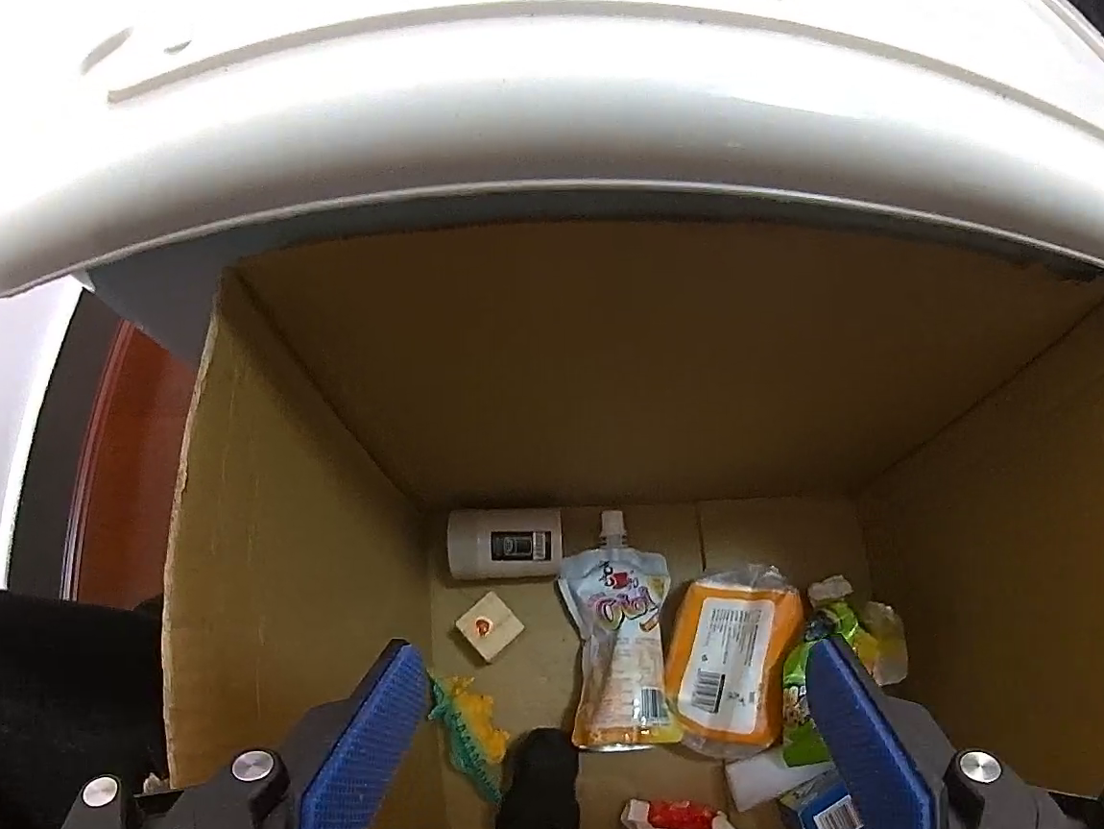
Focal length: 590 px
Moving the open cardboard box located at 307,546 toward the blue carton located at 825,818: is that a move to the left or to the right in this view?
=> right
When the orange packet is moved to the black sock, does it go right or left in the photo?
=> left
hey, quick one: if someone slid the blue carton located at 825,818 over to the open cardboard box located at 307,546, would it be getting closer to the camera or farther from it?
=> closer
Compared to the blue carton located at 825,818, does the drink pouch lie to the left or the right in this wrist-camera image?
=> left
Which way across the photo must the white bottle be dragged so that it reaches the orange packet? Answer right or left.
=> right
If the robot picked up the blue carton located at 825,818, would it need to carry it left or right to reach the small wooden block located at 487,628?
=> left
